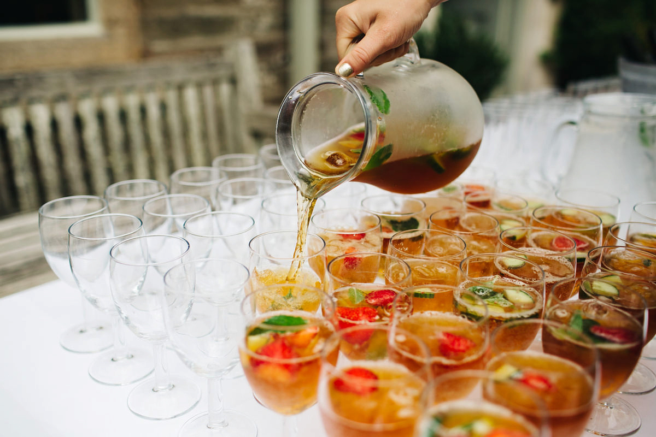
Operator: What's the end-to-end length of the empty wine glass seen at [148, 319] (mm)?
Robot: Around 152 mm long.
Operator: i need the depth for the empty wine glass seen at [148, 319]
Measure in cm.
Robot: Depth: 65.0 cm.
